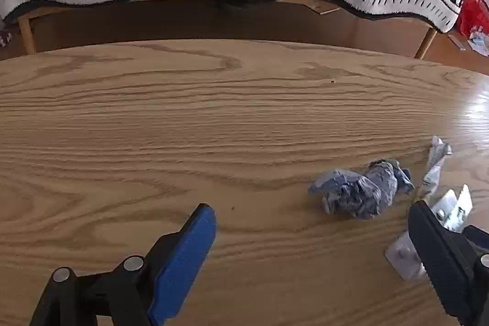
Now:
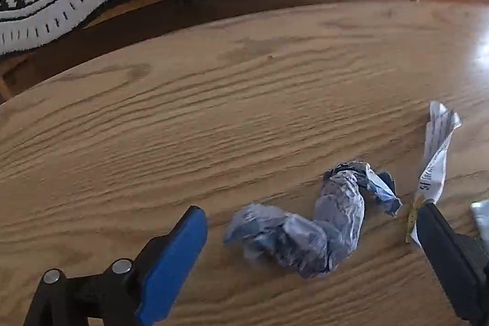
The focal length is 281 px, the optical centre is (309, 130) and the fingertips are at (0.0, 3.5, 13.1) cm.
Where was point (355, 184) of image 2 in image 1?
[392, 170]
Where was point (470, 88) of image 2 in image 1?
[458, 133]
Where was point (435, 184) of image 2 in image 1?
[432, 184]
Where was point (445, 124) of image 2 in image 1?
[442, 150]
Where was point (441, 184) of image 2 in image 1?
[435, 185]
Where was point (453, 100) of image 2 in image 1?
[445, 138]
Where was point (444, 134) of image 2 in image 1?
[440, 156]
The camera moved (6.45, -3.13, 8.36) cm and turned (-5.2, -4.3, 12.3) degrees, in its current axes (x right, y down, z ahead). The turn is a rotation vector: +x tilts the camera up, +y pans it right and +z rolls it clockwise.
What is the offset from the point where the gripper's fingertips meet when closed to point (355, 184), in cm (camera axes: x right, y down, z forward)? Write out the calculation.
Match in image 1: (392, 170)
Lens distortion: small
Corrected for the turn = (392, 170) rotated by (5.2, 4.3, -12.3) degrees = (419, 124)
Parallax in x = 419 - 355 = 64 px
Pixels from centre = 419 - 309 = 110 px
Depth = (focal length * move right - pixels from centre * move ahead) / parallax = (281 * 6.45 - 110 * 8.36) / 64 = (1812.45 - 919.6) / 64 = 892.85 / 64 = 14.0 cm
Right of the camera = (x - centre x) * depth / focal length = (355 - 309) * 14.0 / 281 = 2.3 cm
Down from the camera = (y - centre y) * depth / focal length = (184 - 130) * 14.0 / 281 = 2.7 cm
From the fingertips = (right, down, depth) - fingertips = (2.3, 2.7, 14.0) - (0.0, 3.5, 13.1) = (2.3, -0.8, 0.9) cm
Between the fingers? maybe
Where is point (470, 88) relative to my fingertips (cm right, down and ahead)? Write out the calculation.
Match in image 1: (458, 133)
Lens distortion: noticeable, but triangulation still works here
Corrected for the turn = (458, 133) rotated by (5.2, 4.3, -12.3) degrees = (482, 71)
Parallax in y = 71 - 88 = -17 px
Pixels from centre = 71 - 130 = -59 px
Depth = (focal length * move down - pixels from centre * move ahead) / parallax = (281 * (-3.13) - (-59) * 8.36) / (-17) = (-879.53 - (-493.24)) / (-17) = -386.29 / (-17) = 22.7 cm
Right of the camera: about 14.8 cm
Down from the camera: about -3.9 cm
From the fingertips = (right, down, depth) - fingertips = (14.8, -3.9, 22.7) - (0.0, 3.5, 13.1) = (14.8, -7.4, 9.6) cm
Between the fingers? no
